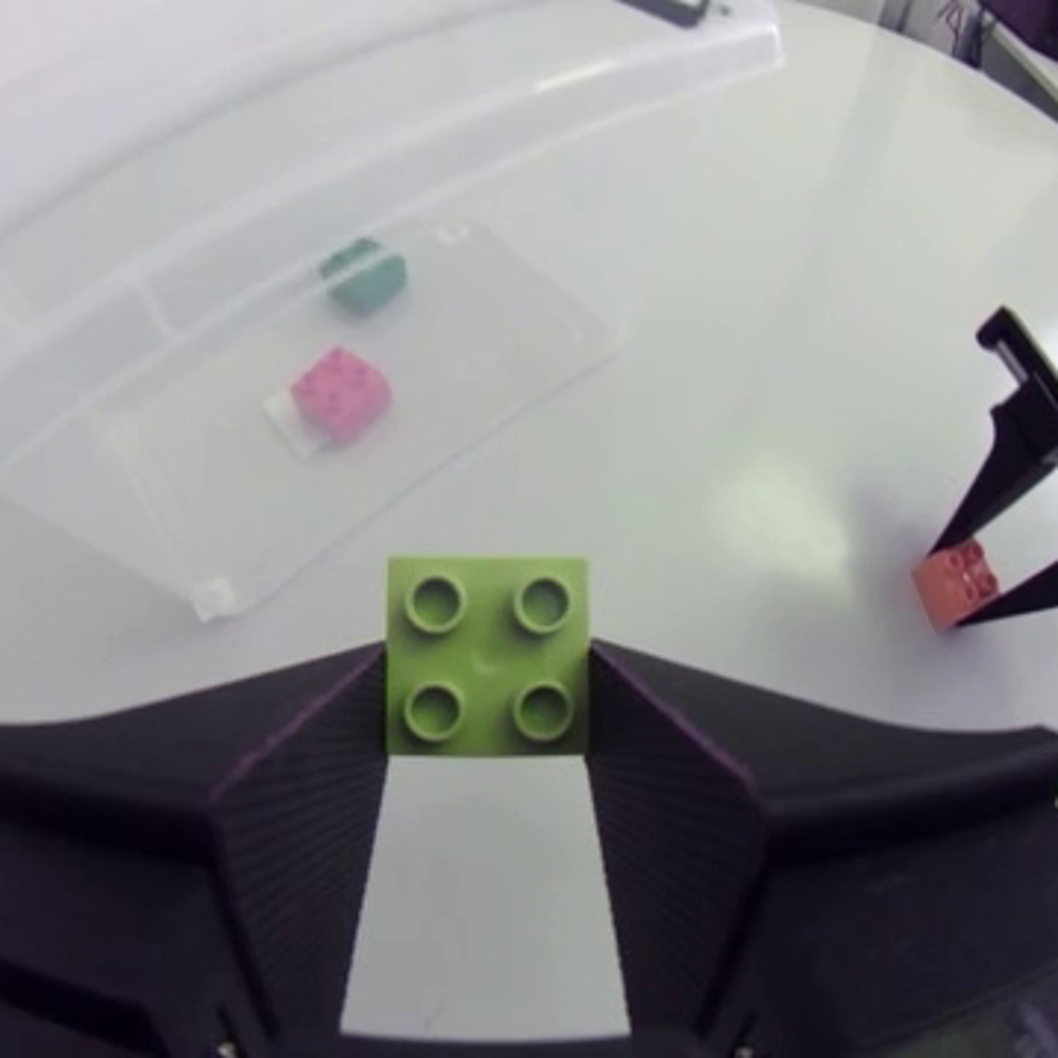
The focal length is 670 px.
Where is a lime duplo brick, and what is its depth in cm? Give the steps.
Pixel: (489, 653)
Endpoints: (487, 556), (487, 756)
Span in the image = 756 - 556 = 200 px
Real span ≈ 3.3 cm
Distance = focal length * real span / span in the image = 670 * 3.3 / 200 = 11.1 cm
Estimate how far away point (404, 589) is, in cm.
10.6
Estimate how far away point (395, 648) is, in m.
0.105
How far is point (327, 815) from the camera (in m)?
0.068
